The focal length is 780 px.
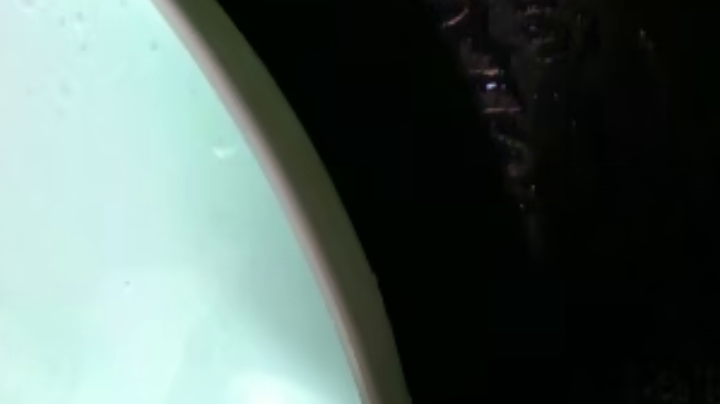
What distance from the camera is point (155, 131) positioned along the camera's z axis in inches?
3.94

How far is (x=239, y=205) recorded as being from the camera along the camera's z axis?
0.320 ft

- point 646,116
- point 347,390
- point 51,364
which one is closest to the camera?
point 646,116

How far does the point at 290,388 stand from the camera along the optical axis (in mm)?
100

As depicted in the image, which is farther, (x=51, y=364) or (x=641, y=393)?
(x=51, y=364)

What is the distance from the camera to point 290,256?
9.5cm

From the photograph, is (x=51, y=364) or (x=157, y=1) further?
(x=51, y=364)

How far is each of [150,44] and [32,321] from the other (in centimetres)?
5.2

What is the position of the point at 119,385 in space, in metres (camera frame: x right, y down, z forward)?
(-0.036, 0.028, 0.117)

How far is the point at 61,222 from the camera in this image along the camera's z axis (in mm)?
113

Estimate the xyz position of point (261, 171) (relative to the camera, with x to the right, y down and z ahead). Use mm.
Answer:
(-11, -3, 93)

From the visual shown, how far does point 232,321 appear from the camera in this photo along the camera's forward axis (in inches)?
4.05

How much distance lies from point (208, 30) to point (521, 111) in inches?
1.42

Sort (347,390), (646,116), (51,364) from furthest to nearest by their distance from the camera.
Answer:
(51,364) → (347,390) → (646,116)

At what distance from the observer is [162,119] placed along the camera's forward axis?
0.324 feet

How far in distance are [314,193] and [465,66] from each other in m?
0.02

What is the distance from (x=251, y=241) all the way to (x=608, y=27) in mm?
49

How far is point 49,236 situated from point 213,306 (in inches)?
1.12

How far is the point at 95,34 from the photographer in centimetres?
9.9

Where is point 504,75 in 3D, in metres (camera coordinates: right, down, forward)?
(0.014, -0.012, 0.077)

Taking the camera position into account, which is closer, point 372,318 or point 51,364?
point 372,318

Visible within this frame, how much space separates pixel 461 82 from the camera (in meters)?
0.08

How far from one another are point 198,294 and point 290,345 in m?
0.01
